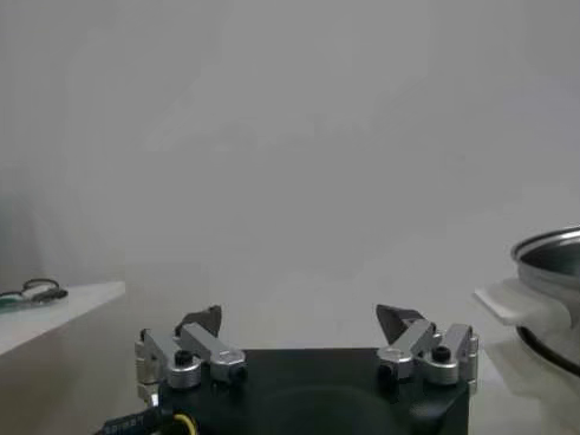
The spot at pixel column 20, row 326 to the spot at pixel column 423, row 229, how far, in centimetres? 58.6 cm
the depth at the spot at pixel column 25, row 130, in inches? 28.9 in
